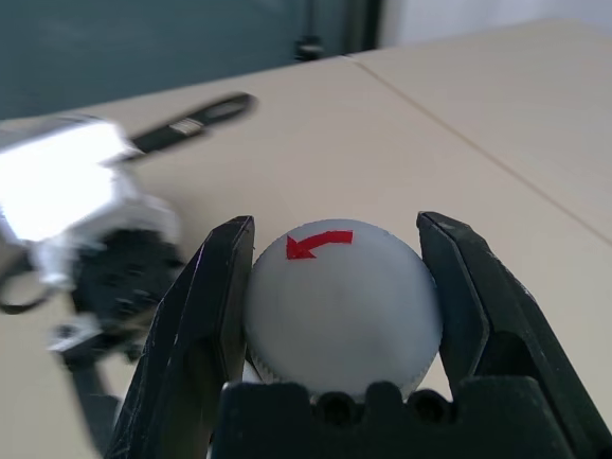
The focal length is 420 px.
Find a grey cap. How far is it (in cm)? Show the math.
Pixel: (343, 306)
Endpoints: (245, 309), (438, 309)
Apparent size = 438 − 245 = 193 px
True size ≈ 4.7 cm
Depth = focal length × true size ÷ apparent size = 420 × 4.7 ÷ 193 = 10.2 cm
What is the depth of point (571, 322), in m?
0.36
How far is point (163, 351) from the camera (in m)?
0.08
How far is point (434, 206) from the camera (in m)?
0.48
